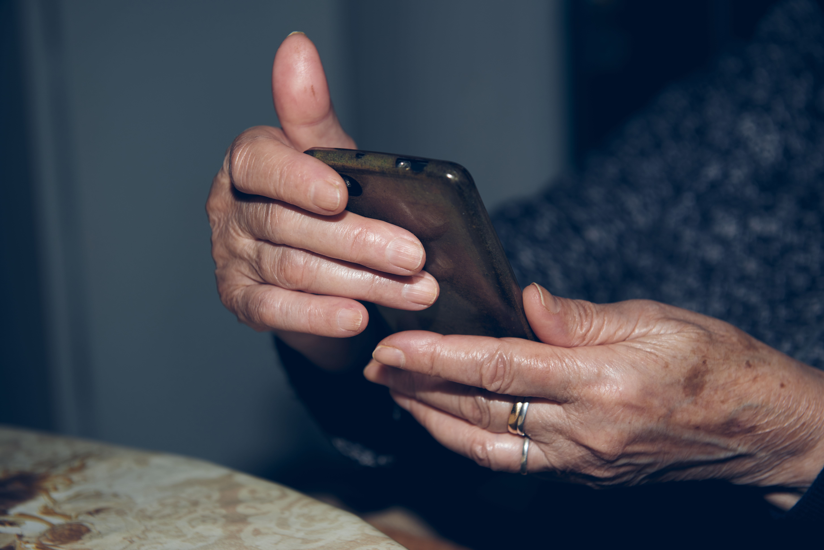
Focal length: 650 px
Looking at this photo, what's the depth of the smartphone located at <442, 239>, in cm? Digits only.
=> 24.7
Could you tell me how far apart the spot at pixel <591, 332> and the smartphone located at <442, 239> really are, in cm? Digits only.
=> 7.8
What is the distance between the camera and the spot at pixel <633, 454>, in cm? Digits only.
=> 27.7
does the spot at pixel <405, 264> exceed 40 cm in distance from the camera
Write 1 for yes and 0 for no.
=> 0
